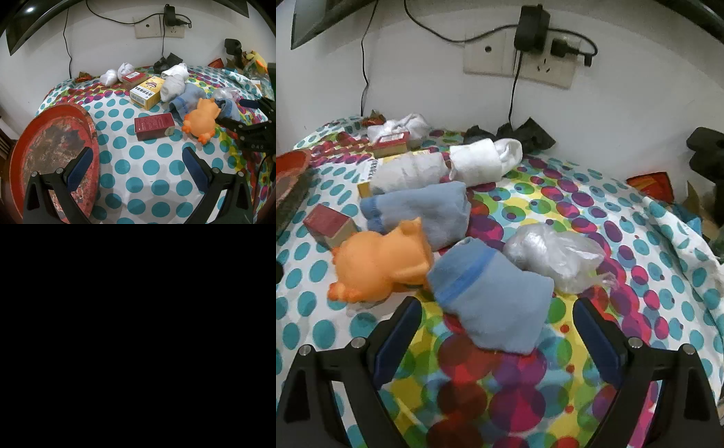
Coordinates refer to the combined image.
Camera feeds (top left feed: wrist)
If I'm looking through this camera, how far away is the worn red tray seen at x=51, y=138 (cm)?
19.9 centimeters.
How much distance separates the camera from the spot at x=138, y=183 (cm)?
13.0 centimeters.
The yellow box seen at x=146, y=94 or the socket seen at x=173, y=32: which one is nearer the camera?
The yellow box.
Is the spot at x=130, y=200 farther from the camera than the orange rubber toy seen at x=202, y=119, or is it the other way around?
The orange rubber toy seen at x=202, y=119.
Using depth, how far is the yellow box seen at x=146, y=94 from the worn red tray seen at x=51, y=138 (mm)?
253 millimeters.
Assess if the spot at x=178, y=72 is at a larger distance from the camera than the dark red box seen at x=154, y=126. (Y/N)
Y.
